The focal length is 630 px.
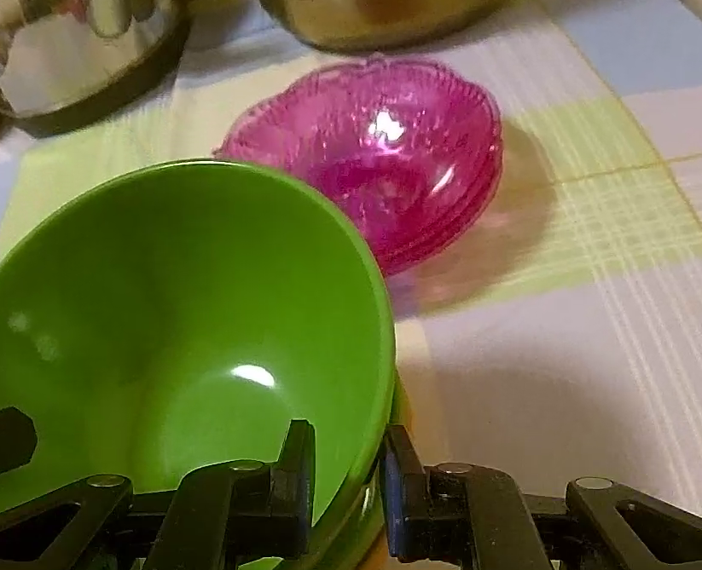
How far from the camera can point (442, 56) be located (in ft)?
1.62

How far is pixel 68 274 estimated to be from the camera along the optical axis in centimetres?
19.3

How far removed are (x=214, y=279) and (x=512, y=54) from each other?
14.64 inches

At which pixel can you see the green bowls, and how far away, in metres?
(169, 319), 0.209 metres

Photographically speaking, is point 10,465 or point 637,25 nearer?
point 10,465

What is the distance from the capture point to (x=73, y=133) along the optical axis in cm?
58.7

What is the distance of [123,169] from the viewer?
1.716ft

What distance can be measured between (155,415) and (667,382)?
0.24 meters

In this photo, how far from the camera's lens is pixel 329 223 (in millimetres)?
166

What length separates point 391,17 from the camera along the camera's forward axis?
47.9 cm

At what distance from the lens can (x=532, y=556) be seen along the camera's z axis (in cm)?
6.9

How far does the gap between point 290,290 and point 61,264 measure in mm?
75

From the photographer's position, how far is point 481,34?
502 mm

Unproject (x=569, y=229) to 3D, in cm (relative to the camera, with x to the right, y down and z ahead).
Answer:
(13.0, -3.3, 36.3)

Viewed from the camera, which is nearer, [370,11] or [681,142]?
[681,142]

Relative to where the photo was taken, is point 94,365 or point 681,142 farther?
point 681,142

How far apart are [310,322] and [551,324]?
7.29 inches

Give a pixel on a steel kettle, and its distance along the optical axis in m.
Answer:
(75, 4), 0.505 m

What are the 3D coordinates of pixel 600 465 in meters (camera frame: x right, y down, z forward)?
(0.118, 0.086, 0.278)
